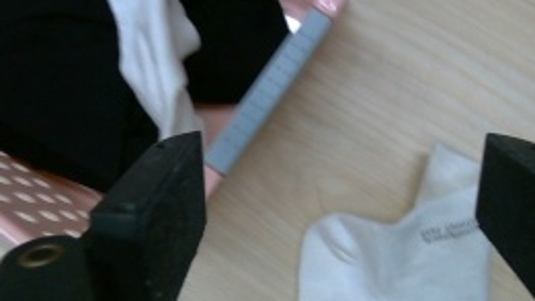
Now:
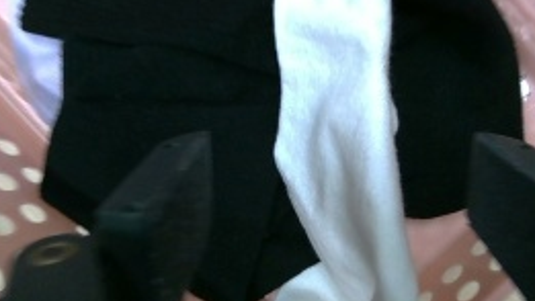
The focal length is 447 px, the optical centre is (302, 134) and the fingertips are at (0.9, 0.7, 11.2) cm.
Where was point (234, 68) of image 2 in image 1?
[88, 23]
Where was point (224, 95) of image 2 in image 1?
[82, 40]
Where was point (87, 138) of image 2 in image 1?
out of view
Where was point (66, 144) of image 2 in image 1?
out of view
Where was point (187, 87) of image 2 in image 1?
[57, 38]
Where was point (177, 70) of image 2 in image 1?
[49, 30]
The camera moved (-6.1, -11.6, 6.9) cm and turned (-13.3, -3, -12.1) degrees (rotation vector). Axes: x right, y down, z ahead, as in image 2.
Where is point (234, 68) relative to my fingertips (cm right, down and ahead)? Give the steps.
In image 1: (88, 23)
Lens distortion: small
Without the rotation = (88, 23) rotated by (13.3, 3, 12.1) degrees = (137, -137)
Parallax in y = -137 - 68 = -205 px
Pixels from centre = -137 - 134 = -271 px
Depth = (focal length * move down - pixels from centre * move ahead) / parallax = (447 * (-11.6) - (-271) * 6.9) / (-205) = (-5185.2 - (-1869.9)) / (-205) = -3315.3 / (-205) = 16.2 cm
Right of the camera = (x - centre x) * depth / focal length = (234 - 302) * 16.2 / 447 = -2.5 cm
Down from the camera = (y - centre y) * depth / focal length = (68 - 134) * 16.2 / 447 = -2.4 cm
From the fingertips = (right, down, depth) - fingertips = (-2.5, -2.4, 16.2) - (0.9, 0.7, 11.2) = (-3.4, -3.1, 5.0) cm
If I closed now, would that point be between the fingertips? no
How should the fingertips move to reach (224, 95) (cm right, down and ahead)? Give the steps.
In image 1: (82, 40)
Lens distortion: small
Without the rotation = (82, 40) rotated by (13.3, 3, 12.1) degrees = (129, -118)
Parallax in y = -118 - 95 = -213 px
Pixels from centre = -118 - 134 = -252 px
Depth = (focal length * move down - pixels from centre * move ahead) / parallax = (447 * (-11.6) - (-252) * 6.9) / (-213) = (-5185.2 - (-1738.8)) / (-213) = -3446.4 / (-213) = 16.2 cm
Right of the camera = (x - centre x) * depth / focal length = (224 - 302) * 16.2 / 447 = -2.8 cm
Down from the camera = (y - centre y) * depth / focal length = (95 - 134) * 16.2 / 447 = -1.4 cm
From the fingertips = (right, down, depth) - fingertips = (-2.8, -1.4, 16.2) - (0.9, 0.7, 11.2) = (-3.7, -2.1, 5.0) cm
If I closed now, would that point be between the fingertips? no
